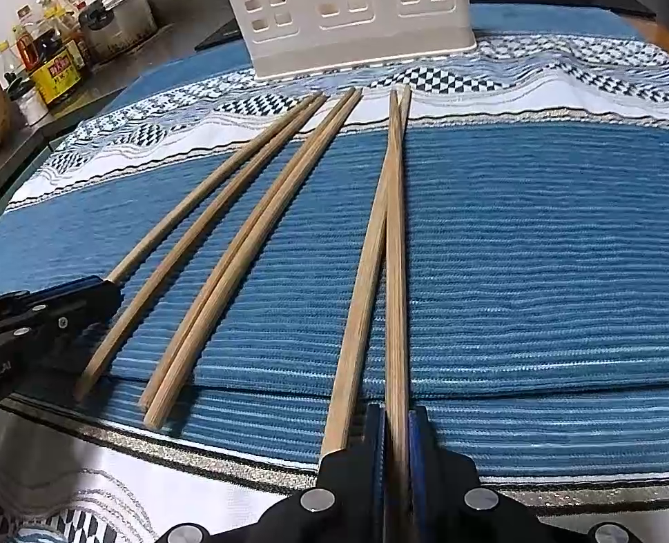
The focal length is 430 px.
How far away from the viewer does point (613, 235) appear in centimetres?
14.5

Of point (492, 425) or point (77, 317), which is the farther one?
point (77, 317)

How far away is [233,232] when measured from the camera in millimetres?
208

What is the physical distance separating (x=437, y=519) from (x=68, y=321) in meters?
0.176

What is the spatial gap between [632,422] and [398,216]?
120mm

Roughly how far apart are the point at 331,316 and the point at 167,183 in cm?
17.4

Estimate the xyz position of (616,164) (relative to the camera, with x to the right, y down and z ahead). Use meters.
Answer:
(0.136, -0.057, 0.171)

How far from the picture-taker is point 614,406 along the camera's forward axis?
106 mm

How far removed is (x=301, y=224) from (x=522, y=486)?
0.143 meters

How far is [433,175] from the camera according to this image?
0.196 metres

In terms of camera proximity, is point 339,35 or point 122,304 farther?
point 339,35

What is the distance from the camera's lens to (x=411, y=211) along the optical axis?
183 mm

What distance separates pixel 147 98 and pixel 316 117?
0.291 meters

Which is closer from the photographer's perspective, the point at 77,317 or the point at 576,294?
the point at 576,294

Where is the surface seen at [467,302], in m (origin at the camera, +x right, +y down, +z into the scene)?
(0.046, 0.011, 0.144)

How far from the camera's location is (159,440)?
14.5 centimetres

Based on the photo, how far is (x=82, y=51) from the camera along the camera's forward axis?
0.912 meters

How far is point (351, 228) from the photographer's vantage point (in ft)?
0.610

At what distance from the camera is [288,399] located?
14.1 centimetres

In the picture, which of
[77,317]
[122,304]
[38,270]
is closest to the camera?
[77,317]

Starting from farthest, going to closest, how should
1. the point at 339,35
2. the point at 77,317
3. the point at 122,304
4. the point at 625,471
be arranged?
the point at 339,35
the point at 122,304
the point at 77,317
the point at 625,471

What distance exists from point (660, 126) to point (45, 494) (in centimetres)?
37.4

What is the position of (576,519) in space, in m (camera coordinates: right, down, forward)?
(0.067, 0.069, 0.090)
